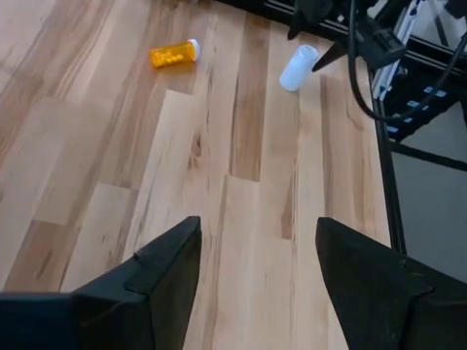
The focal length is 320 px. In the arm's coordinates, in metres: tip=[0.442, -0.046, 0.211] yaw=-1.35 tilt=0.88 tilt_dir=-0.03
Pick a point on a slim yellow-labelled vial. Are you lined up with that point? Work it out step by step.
Slim yellow-labelled vial: pixel (181, 52)
Where the gripper would land if lowered vertically: (181, 305)
Gap right in the picture ≈ -0.027 m
Gap up in the picture ≈ 0.308 m
Picture right, in the arm's axes = (cos(yaw), sin(yaw)) = (cos(-1.35), sin(-1.35)) = (0.219, -0.976)
Picture up, in the arm's axes = (-sin(yaw), cos(yaw)) = (0.976, 0.219)
Move = gap right × picture right + gap up × picture up = -0.027 × (0.219, -0.976) + 0.308 × (0.976, 0.219) = (0.295, 0.094) m
New position = tip + move = (0.442, -0.046) + (0.295, 0.094) = (0.737, 0.048) m
Distance to move = √(0.295² + 0.094²) = 0.310 m
Lined up (within 0.02 m)? 0.310 ≥ 0.02, so no
